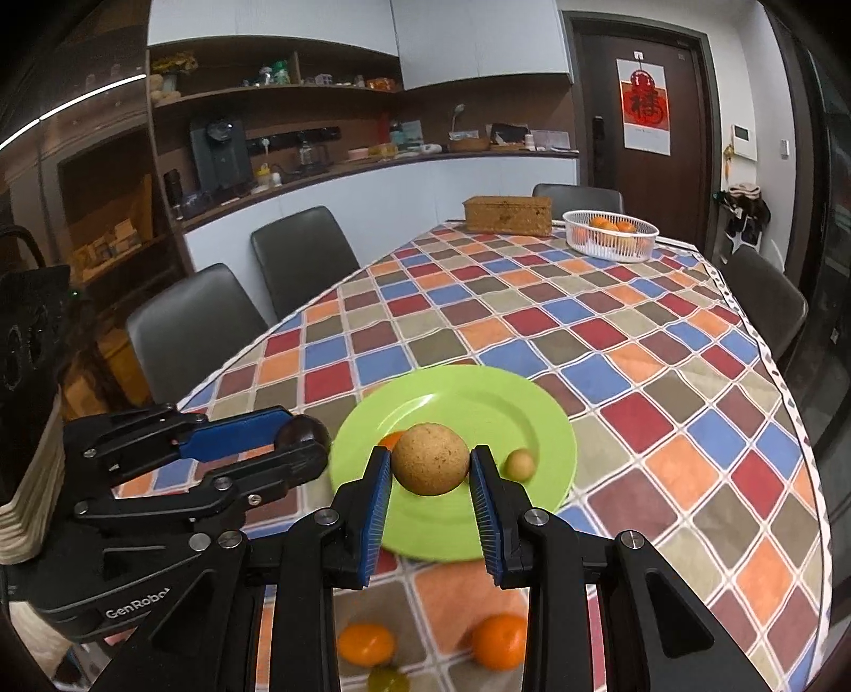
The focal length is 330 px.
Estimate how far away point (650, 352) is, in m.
0.376
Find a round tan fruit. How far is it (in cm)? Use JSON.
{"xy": [430, 466], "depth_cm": 10.7}
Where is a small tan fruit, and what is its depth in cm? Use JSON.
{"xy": [518, 464], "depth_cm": 24.9}
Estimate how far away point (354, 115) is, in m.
1.611
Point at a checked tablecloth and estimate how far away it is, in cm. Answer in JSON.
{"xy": [665, 373], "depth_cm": 33.9}
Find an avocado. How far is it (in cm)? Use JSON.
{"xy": [303, 430], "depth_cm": 13.9}
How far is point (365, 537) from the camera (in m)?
0.072
